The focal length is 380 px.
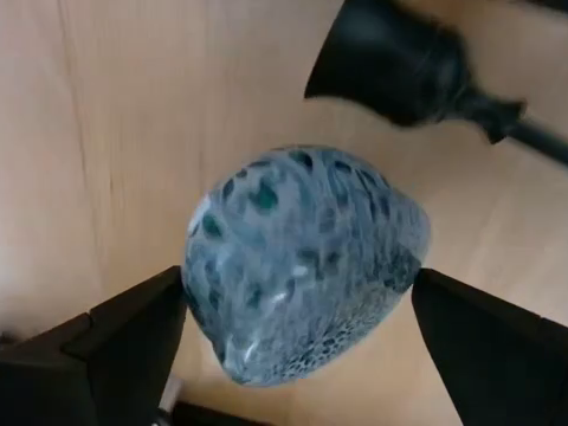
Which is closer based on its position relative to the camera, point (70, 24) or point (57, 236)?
point (70, 24)

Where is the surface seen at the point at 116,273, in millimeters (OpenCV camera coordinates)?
(-73, 27, 163)

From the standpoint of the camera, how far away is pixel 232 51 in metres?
0.112

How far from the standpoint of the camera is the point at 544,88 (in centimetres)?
10.4

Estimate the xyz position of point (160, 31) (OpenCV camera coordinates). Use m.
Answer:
(-0.037, -0.055, 0.113)

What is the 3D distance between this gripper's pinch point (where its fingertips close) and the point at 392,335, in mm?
66

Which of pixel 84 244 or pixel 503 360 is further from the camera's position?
pixel 84 244

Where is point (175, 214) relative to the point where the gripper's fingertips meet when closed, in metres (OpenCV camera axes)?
(-0.045, -0.019, 0.034)

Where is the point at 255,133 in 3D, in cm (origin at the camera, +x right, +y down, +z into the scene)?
(-1.0, -2.6, 12.3)

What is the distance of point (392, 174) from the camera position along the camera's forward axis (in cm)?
12.2

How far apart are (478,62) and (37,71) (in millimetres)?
137

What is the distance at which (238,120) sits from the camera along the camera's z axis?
12.2 cm

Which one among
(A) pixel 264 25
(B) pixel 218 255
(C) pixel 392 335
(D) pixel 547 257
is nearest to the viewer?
(B) pixel 218 255

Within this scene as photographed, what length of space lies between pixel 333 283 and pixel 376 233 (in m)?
0.016

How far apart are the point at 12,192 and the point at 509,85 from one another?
7.11 inches

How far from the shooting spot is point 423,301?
0.334 feet

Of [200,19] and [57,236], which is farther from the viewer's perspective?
[57,236]

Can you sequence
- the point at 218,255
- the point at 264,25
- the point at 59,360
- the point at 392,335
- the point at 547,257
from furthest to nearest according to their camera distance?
1. the point at 392,335
2. the point at 547,257
3. the point at 264,25
4. the point at 218,255
5. the point at 59,360

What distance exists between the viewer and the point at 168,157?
0.133 metres

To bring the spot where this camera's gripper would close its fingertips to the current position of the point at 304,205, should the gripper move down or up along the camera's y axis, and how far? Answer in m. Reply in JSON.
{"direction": "up", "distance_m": 0.022}

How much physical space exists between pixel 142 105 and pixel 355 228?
8.4 centimetres

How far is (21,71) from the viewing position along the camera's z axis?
126mm

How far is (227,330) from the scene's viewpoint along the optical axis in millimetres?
81

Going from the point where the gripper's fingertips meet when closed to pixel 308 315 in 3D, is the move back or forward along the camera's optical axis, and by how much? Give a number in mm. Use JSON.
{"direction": "back", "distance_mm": 28}

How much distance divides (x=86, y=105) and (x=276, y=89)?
0.067 meters

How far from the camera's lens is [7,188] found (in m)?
0.151
